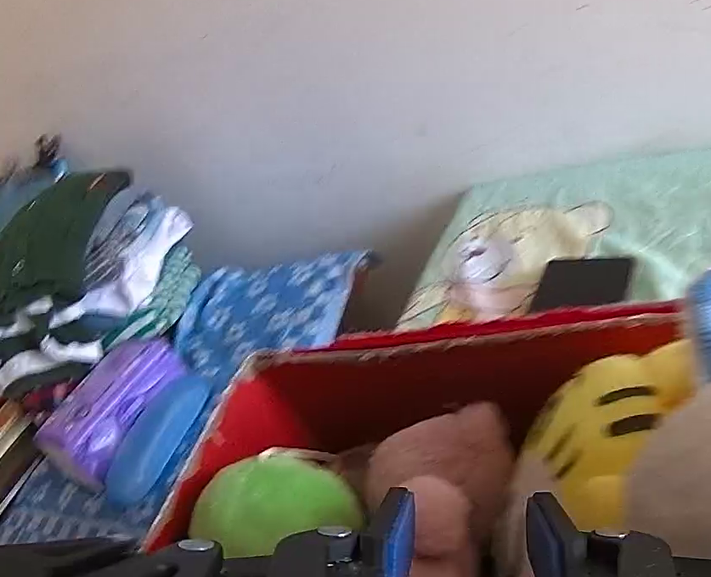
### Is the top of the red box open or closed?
The top of the red box is open.

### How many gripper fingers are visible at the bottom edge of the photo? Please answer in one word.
Two

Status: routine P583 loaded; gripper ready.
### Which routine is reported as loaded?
The loaded routine is P583.

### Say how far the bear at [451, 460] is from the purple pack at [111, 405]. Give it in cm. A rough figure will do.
42 cm

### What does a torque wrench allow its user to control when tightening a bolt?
The torque applied to the bolt.

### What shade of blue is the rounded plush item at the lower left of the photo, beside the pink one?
It is green, not blue.

